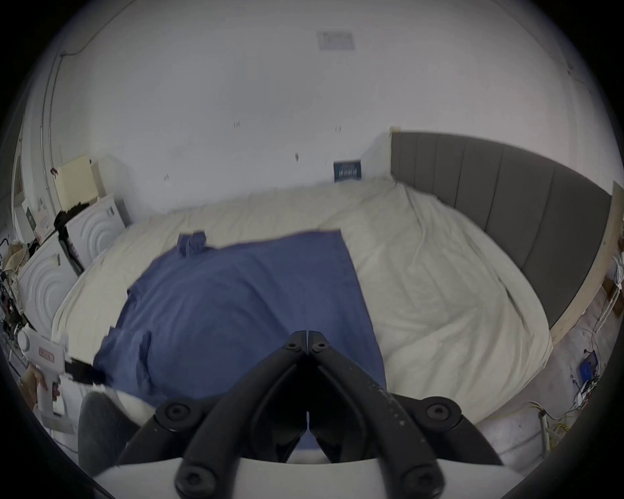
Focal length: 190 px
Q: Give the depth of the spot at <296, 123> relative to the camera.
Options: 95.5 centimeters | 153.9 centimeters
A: 95.5 centimeters
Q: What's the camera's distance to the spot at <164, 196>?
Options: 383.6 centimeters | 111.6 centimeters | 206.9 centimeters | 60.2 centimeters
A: 111.6 centimeters
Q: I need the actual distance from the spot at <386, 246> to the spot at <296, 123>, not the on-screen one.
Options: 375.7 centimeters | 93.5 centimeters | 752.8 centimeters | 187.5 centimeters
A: 93.5 centimeters
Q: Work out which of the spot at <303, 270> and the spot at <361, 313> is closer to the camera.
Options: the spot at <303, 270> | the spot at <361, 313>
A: the spot at <361, 313>
